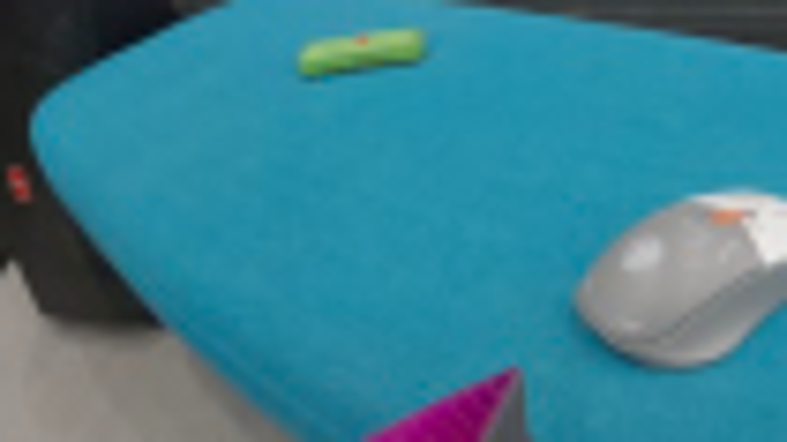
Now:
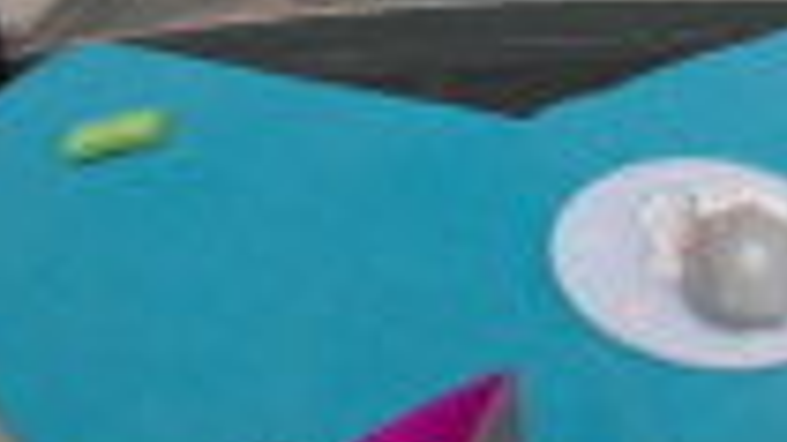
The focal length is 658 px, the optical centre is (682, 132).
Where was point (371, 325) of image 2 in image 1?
hidden
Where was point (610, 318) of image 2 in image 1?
out of view
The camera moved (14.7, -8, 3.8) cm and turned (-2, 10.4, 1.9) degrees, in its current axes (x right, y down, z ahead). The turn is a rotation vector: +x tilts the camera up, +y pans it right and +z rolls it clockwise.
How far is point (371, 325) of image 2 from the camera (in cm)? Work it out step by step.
Match in image 1: hidden, so can't triangulate
Depth ≈ 32.2 cm
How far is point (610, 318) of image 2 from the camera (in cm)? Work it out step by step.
Match in image 1: out of view, so can't triangulate
Depth ≈ 34.3 cm
